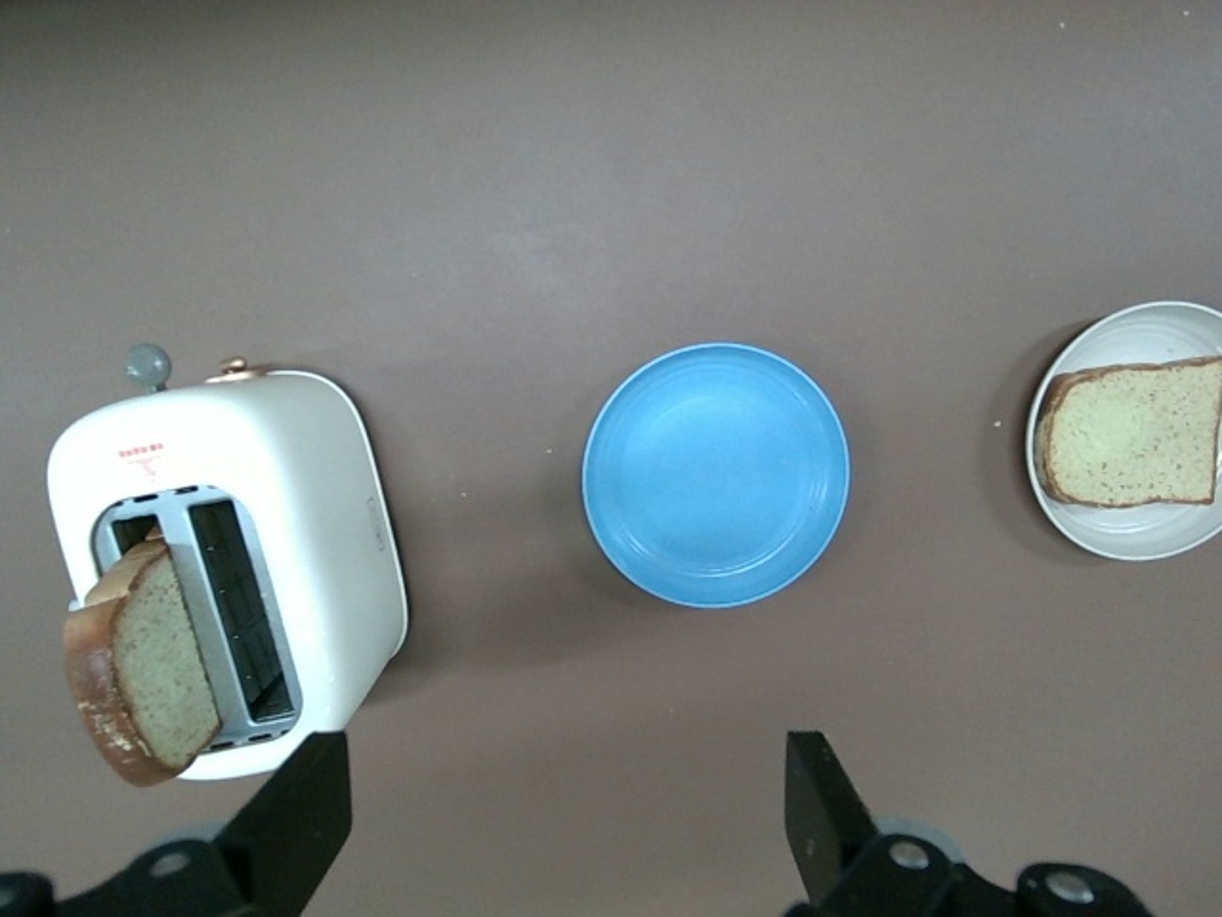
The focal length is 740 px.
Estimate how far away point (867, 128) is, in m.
0.533
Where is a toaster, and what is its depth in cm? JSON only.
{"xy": [249, 463], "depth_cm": 39.2}
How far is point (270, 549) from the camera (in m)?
0.397
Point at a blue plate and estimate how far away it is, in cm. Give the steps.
Pixel: (715, 476)
Edges: (583, 475), (848, 475)
Size in pixels = 848 - 583 = 265 px
Real size ≈ 19.8 cm
Depth = focal length × real size / size in pixels = 740 × 19.8 / 265 = 55.3 cm
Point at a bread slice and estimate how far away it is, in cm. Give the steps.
Pixel: (1127, 434)
Edges: (1126, 365), (1132, 505)
Size in pixels = √((1132 - 1126)² + (505 - 365)²) = 140 px
Real size ≈ 10.9 cm
Depth = focal length × real size / size in pixels = 740 × 10.9 / 140 = 57.6 cm
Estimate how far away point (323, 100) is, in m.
0.510
